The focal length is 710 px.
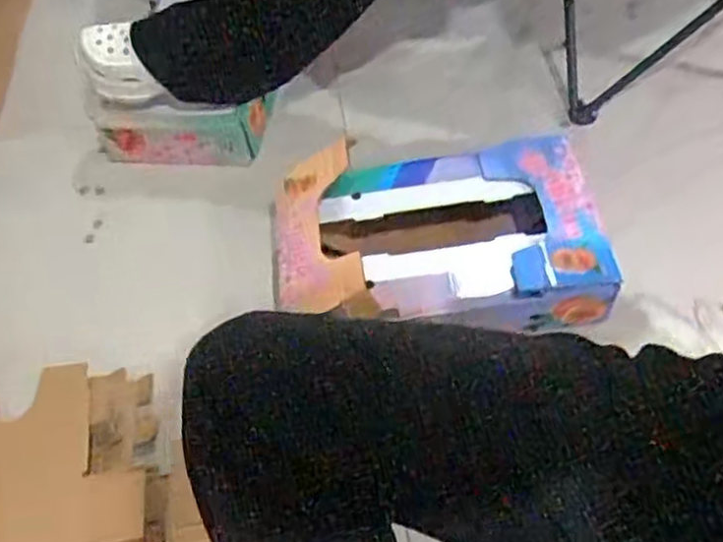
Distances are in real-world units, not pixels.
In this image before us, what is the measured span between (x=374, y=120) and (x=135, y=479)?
697 mm

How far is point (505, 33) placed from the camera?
127.8 cm

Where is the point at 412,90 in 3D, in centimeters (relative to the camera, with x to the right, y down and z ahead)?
(8.9, -31.6, 124.8)

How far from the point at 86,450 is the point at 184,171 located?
512mm

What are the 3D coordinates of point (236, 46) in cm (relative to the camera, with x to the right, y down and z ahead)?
(-21.0, -37.7, 120.0)

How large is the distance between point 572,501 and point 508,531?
5.0 centimetres

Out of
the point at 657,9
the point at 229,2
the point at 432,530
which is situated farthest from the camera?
the point at 657,9

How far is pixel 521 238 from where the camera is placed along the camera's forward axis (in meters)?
0.90

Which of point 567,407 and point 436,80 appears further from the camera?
point 436,80

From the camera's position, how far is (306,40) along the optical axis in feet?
4.11

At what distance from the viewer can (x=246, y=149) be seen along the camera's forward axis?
1.17 meters

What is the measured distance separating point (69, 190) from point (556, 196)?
2.556 ft

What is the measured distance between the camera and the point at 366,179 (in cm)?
97.1

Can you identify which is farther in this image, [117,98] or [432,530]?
[117,98]

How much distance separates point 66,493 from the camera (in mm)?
785

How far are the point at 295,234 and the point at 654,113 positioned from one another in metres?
0.65

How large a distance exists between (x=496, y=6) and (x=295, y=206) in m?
0.62

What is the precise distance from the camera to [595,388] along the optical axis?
0.52 metres

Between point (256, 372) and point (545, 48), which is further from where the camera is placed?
point (545, 48)

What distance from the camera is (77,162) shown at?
116.5cm

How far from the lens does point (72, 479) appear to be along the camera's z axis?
79.4cm

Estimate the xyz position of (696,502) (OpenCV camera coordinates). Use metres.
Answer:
(0.220, 0.151, 0.471)

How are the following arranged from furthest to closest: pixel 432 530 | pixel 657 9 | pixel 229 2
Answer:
pixel 657 9
pixel 229 2
pixel 432 530
